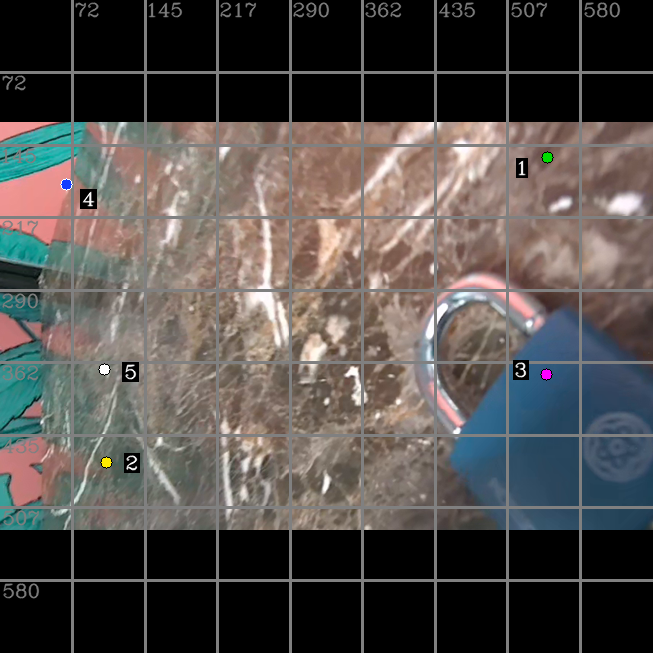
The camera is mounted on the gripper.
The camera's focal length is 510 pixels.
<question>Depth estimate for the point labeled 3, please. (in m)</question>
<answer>0.088 m.</answer>
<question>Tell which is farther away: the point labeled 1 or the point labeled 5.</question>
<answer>The point labeled 5.</answer>
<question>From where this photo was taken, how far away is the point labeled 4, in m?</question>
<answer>0.610 m.</answer>
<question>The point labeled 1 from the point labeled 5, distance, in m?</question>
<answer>0.351 m.</answer>
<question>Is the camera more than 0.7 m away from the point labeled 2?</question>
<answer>No.</answer>
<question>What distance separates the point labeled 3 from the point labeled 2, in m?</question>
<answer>0.339 m.</answer>
